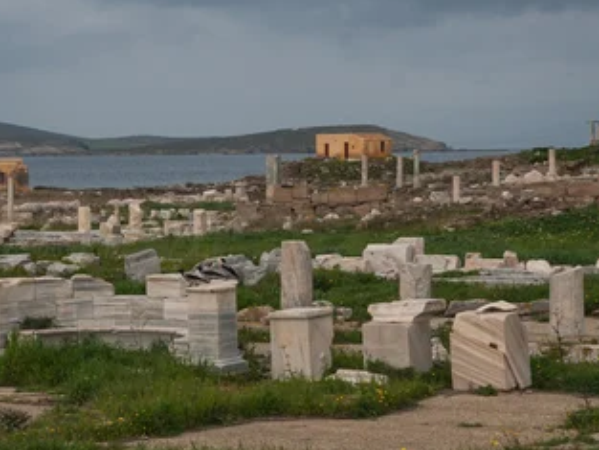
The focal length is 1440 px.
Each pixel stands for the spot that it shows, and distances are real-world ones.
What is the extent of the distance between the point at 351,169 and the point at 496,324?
6008 cm

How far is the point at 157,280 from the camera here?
1752cm

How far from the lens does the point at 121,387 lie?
1369cm

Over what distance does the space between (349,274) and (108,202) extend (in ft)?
125

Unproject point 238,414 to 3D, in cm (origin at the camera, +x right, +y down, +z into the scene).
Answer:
(-55, 170, 1285)

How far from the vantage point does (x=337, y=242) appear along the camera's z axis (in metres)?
32.3

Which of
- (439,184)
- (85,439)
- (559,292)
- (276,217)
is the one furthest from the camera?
(439,184)

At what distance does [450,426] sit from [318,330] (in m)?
3.09

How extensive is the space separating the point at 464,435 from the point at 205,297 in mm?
4778

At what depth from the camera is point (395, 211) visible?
130 feet

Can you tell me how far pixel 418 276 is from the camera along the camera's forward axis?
19.9m

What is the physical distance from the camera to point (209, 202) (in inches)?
2304

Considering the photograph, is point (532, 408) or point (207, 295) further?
point (207, 295)

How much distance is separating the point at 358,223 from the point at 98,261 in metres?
11.5

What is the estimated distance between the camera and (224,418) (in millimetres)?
12664

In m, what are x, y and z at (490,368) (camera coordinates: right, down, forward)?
(1.88, 1.42, 14.26)

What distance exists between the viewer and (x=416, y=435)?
11859 mm

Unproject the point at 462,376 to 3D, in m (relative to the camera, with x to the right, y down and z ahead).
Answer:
(1.63, 1.52, 14.48)

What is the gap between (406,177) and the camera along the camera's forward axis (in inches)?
2682

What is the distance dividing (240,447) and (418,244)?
16622 millimetres

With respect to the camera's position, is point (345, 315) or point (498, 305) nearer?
point (498, 305)

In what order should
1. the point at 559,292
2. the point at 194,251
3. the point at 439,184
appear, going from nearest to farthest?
the point at 559,292 < the point at 194,251 < the point at 439,184

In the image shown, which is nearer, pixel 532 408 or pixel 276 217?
pixel 532 408
